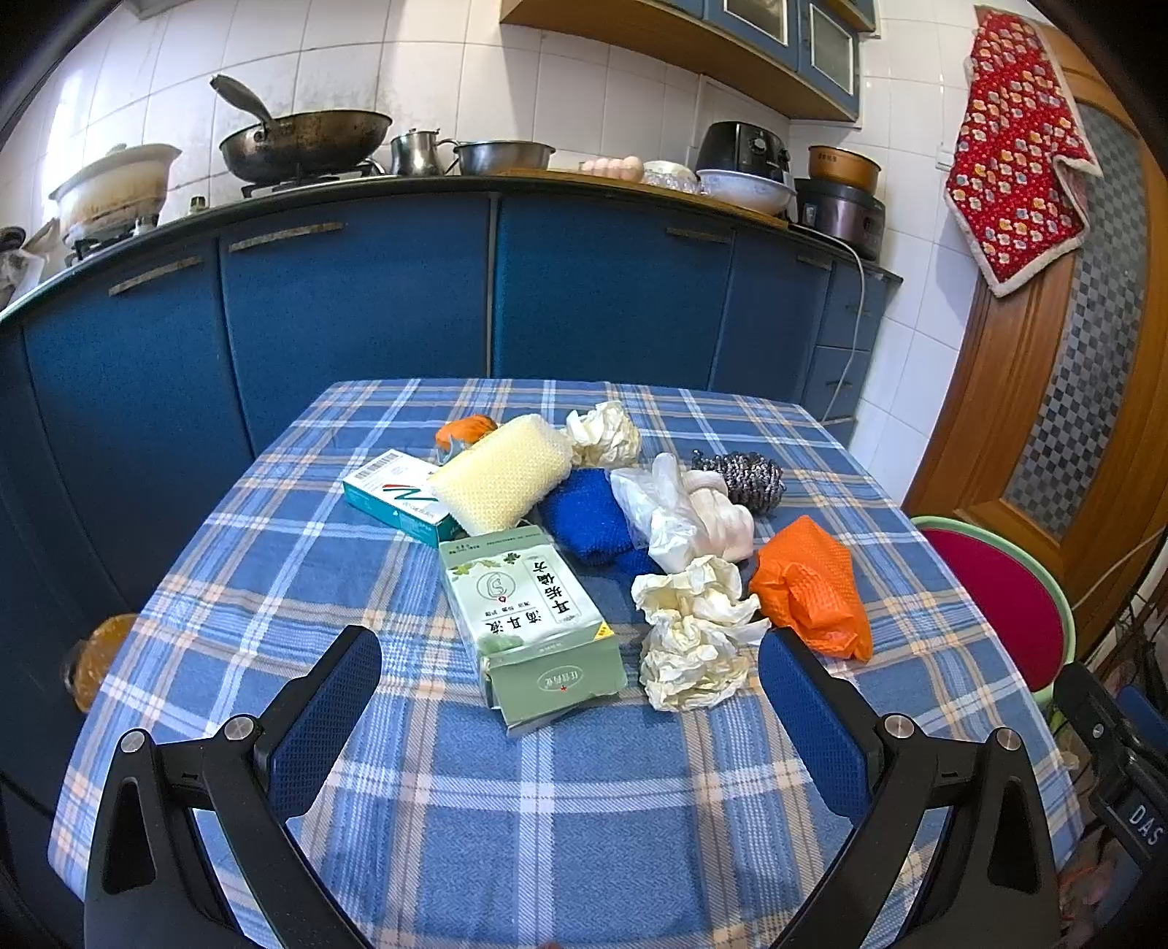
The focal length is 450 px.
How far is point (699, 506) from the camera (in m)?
0.24
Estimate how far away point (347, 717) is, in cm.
8.3
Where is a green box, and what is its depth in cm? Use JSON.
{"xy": [537, 667], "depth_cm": 16.8}
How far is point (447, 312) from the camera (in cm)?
57.8
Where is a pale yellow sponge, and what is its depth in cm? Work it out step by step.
Position in the image: (488, 485)
Endpoints: (479, 441), (534, 505)
Size in pixels = √((534 - 479)² + (505 - 441)²) = 84 px
Physical size ≈ 5.1 cm
Distance = focal length × physical size / size in pixels = 450 × 5.1 / 84 = 27.3 cm
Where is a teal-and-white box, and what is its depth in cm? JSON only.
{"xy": [387, 485], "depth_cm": 27.4}
